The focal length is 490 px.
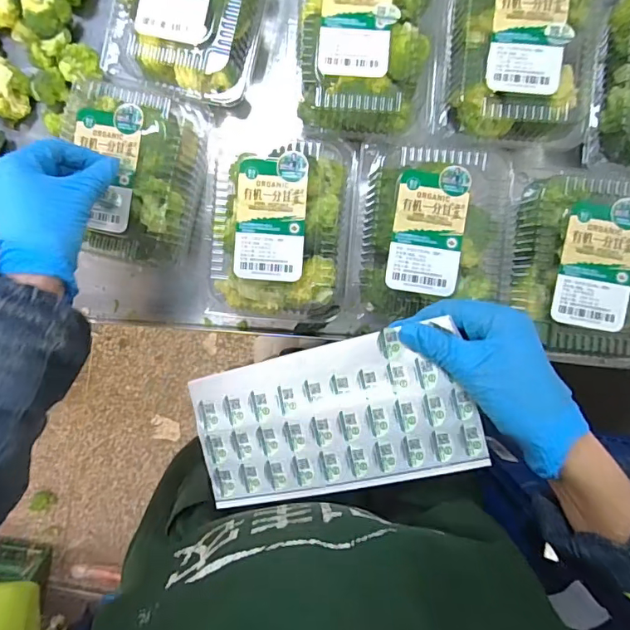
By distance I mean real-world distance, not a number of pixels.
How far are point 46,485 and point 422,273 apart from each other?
1464mm

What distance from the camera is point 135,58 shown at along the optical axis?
0.47 meters

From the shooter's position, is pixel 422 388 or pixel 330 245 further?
pixel 330 245

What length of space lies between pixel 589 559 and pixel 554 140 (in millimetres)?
370

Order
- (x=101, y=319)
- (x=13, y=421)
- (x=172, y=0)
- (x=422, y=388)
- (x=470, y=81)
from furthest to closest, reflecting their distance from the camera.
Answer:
(x=101, y=319) → (x=470, y=81) → (x=172, y=0) → (x=422, y=388) → (x=13, y=421)

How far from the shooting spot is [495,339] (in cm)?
33.8

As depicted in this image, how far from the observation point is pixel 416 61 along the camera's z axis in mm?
429

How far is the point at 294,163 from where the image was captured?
42.4 cm

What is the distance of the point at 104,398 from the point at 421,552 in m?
1.36

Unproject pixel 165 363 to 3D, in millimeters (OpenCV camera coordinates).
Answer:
(-445, 142, 1456)

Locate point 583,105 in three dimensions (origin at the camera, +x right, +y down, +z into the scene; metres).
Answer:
(0.252, -0.197, 0.463)

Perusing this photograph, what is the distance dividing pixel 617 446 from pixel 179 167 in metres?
0.68

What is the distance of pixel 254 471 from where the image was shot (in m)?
0.38

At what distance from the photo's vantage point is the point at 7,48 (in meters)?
0.52

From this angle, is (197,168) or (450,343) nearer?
(450,343)

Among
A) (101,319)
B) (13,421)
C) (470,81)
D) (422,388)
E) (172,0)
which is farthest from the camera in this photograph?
(101,319)

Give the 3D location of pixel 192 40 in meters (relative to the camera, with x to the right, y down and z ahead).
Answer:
(-0.110, -0.247, 0.428)

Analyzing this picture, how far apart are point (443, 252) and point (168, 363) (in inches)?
46.33

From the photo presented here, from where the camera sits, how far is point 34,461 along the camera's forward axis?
57.25 inches

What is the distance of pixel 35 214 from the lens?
0.33m

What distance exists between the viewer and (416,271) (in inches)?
16.95

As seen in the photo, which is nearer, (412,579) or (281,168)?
(412,579)

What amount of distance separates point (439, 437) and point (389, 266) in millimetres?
149
